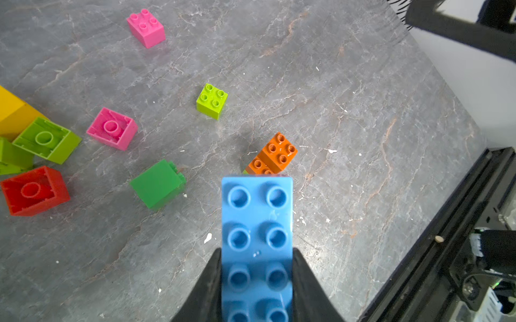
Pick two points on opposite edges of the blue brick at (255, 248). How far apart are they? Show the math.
Actual size ≈ 3.1 cm
Edges: (222, 248), (292, 249)
Size in the image = √((292 - 222)² + (249 - 248)²) = 70 px
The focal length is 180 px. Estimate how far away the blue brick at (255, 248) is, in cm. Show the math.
Distance from the camera = focal length · actual size / size in the image = 180 · 3.1 / 70 = 8.0 cm
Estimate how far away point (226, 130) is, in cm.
25.3
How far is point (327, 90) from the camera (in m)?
0.327
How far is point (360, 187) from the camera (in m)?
0.290
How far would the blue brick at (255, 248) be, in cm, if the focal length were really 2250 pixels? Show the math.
Distance from the camera = focal length · actual size / size in the image = 2250 · 3.1 / 70 = 99.6 cm
